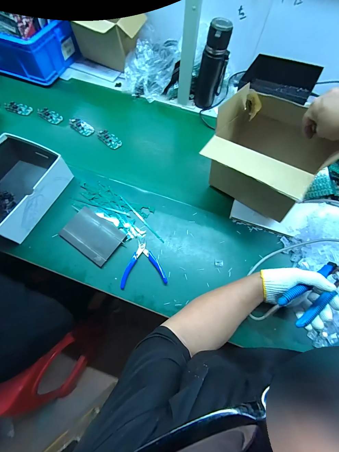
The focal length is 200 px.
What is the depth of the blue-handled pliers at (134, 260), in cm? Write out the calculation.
Opposite edges: (120, 280), (167, 280)
Actual size across the line of sight: about 11.6 cm
Size in pixels = 167 - 120 = 47 px
Distance = focal length * actual size / size in pixels = 200 * 11.6 / 47 = 49.4 cm
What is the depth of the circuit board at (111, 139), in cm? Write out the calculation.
Opposite edges: (99, 131), (119, 148)
Actual size across the line of sight: about 8.7 cm
Size in pixels = sqrt((119 - 99)^2 + (148 - 131)^2) = 26 px
Distance = focal length * actual size / size in pixels = 200 * 8.7 / 26 = 66.9 cm
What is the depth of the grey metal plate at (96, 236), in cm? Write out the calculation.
Opposite edges: (72, 218), (114, 252)
Actual size across the line of sight: about 14.2 cm
Size in pixels = sqrt((114 - 72)^2 + (252 - 218)^2) = 54 px
Distance = focal length * actual size / size in pixels = 200 * 14.2 / 54 = 52.6 cm
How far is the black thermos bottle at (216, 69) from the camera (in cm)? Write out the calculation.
Opposite edges: (224, 18), (201, 109)
Actual size across the line of sight: about 31.1 cm
Size in pixels = sqrt((224 - 201)^2 + (109 - 18)^2) = 94 px
Distance = focal length * actual size / size in pixels = 200 * 31.1 / 94 = 66.2 cm
